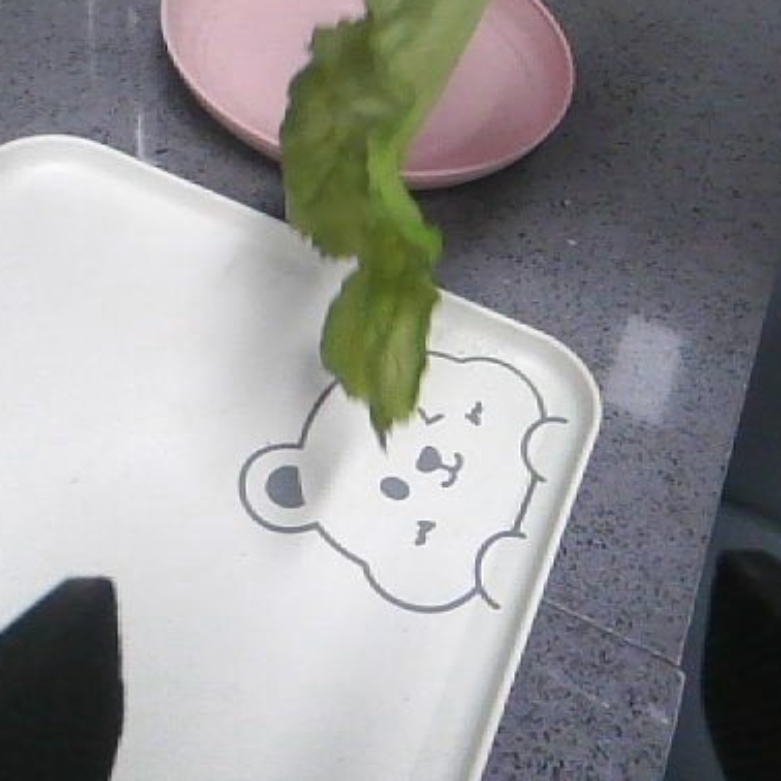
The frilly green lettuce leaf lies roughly 0.17 metres from the fingertips.
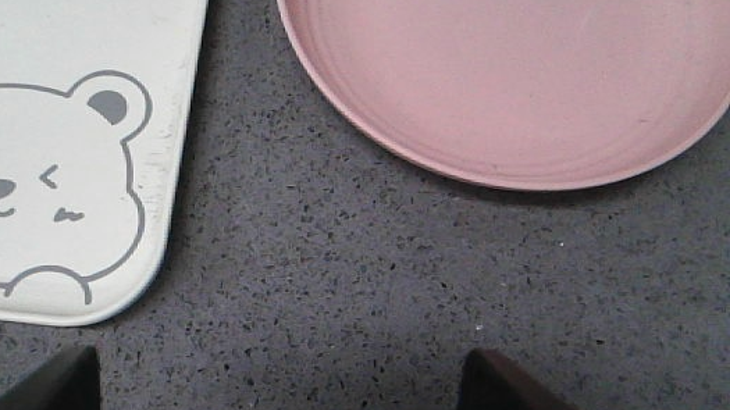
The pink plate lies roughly 0.24 metres from the fingertips.
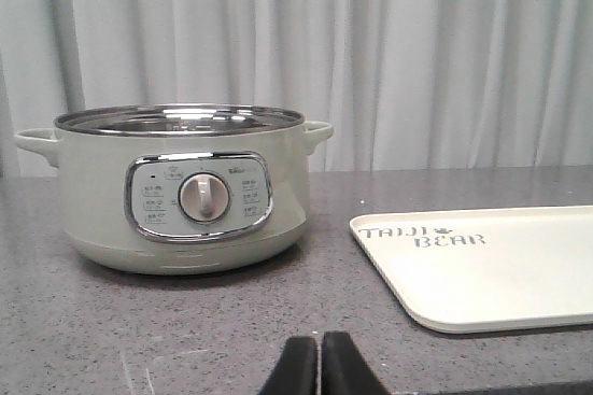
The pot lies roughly 0.34 metres from the fingertips.
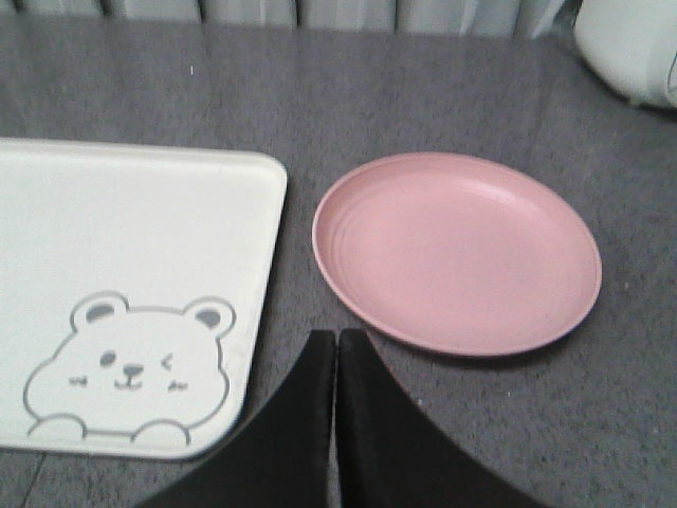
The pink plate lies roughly 0.29 metres from the fingertips.
